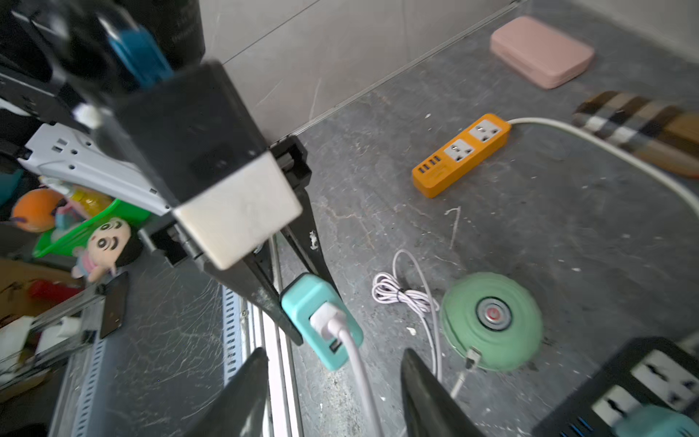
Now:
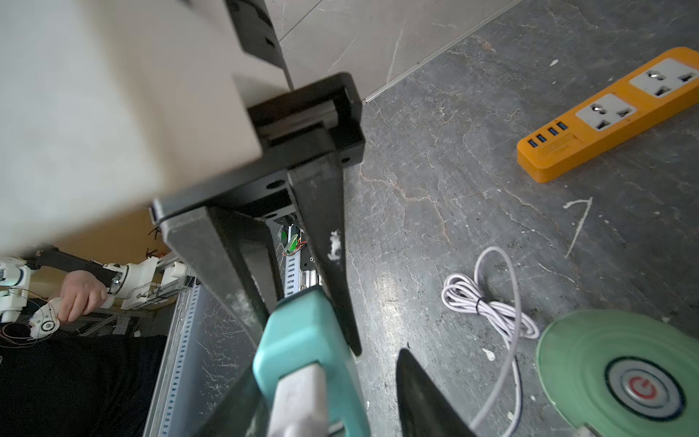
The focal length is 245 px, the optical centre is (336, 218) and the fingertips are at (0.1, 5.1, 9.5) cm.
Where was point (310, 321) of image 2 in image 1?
[316, 282]
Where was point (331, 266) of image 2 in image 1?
[314, 253]
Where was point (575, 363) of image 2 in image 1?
[461, 311]
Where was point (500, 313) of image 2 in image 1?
[412, 298]
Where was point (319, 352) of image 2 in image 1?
[327, 296]
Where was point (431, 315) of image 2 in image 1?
[367, 310]
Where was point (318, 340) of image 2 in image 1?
[324, 290]
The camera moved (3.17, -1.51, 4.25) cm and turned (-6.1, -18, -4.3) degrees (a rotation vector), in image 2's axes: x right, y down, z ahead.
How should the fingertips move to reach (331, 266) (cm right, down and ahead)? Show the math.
Match in image 1: (314, 253)
Lens distortion: small
Corrected for the turn = (314, 253) rotated by (6.1, 18, 4.3) degrees = (390, 228)
Shift in x = 390 - 331 = 59 px
Pixels from centre = 390 - 336 = 54 px
Depth = (focal length × move right - pixels from centre × move ahead) / shift = (245 × 3.17 - 54 × 4.25) / 59 = (776.65 - 229.5) / 59 = 547.15 / 59 = 9.3 cm
Right of the camera = (x - centre x) × depth / focal length = (331 - 336) × 9.3 / 245 = -0.2 cm
Down from the camera = (y - centre y) × depth / focal length = (266 - 218) × 9.3 / 245 = 1.8 cm
Offset = (right, down, depth) - fingertips = (-0.2, 1.8, 9.3) - (0.1, 5.1, 9.5) = (-0.3, -3.3, -0.2) cm
Would the fingertips close on that exact spot? no
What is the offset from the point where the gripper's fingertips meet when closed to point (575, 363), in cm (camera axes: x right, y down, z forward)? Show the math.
Match in image 1: (461, 311)
Lens distortion: small
Corrected for the turn = (461, 311) rotated by (6.1, 18, 4.3) degrees = (563, 315)
Shift in y = 315 - 363 = -48 px
Pixels from centre = 315 - 218 = 97 px
Depth = (focal length × move down - pixels from centre × move ahead) / shift = (245 × (-1.51) - 97 × 4.25) / (-48) = (-369.95 - 412.25) / (-48) = -782.2 / (-48) = 16.3 cm
Right of the camera ≈ 16.0 cm
Down from the camera ≈ 9.0 cm
Offset = (right, down, depth) - fingertips = (16.0, 9.0, 16.3) - (0.1, 5.1, 9.5) = (15.9, 3.9, 6.8) cm
Would the fingertips close on that exact spot? no
